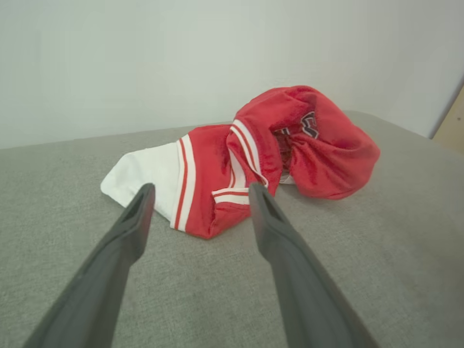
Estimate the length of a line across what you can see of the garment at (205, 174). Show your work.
Real span ~ 25.2 cm
Opposite edges: (117, 201), (358, 128)
Apparent span = sqrt((358 - 117)**2 + (201 - 128)**2) = 252 px
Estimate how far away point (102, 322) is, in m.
0.06
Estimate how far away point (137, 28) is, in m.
0.47
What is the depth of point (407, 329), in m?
0.17
